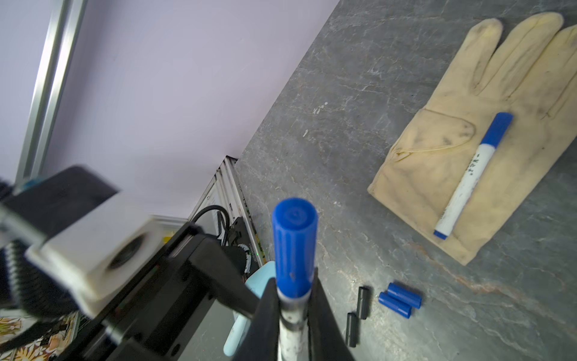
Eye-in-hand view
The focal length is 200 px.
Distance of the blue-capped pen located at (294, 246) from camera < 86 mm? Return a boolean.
true

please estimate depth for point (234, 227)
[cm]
50.7 cm

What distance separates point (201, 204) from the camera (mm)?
694 mm

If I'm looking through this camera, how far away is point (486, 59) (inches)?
9.2 in

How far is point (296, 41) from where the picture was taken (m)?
0.507 m

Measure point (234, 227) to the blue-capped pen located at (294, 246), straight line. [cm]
48.3 cm

